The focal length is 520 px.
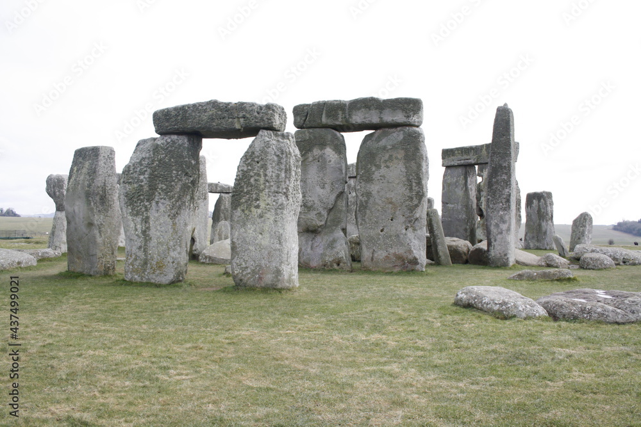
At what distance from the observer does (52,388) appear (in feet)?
11.9

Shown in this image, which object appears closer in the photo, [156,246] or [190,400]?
[190,400]

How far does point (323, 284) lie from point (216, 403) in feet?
19.1

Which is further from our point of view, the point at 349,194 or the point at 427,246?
the point at 349,194

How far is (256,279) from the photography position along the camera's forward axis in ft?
25.5

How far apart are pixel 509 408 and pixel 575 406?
418 millimetres

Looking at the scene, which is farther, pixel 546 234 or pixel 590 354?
pixel 546 234

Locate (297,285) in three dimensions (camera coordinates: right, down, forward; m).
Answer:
(-0.36, 1.15, 8.23)

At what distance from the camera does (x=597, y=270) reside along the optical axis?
11.5m

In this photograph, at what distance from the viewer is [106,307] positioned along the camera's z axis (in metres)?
6.54

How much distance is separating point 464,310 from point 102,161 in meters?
6.85

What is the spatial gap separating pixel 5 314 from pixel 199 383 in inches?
139

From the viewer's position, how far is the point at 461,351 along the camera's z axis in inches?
179

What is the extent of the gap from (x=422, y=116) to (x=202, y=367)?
8.82m

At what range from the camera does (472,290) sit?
6473 millimetres

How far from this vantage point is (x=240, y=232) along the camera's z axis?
25.6 ft

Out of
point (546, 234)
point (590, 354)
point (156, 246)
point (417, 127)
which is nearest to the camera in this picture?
point (590, 354)

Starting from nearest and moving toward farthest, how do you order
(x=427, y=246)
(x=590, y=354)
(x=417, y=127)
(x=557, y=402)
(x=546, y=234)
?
(x=557, y=402), (x=590, y=354), (x=417, y=127), (x=427, y=246), (x=546, y=234)

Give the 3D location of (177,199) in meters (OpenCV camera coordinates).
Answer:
(-2.33, -0.23, 8.37)

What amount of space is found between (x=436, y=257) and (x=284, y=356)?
929 centimetres

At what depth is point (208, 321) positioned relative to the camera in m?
5.80

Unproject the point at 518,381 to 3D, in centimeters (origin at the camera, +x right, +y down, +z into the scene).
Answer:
(145, 123, 376)

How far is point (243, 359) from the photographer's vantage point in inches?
172
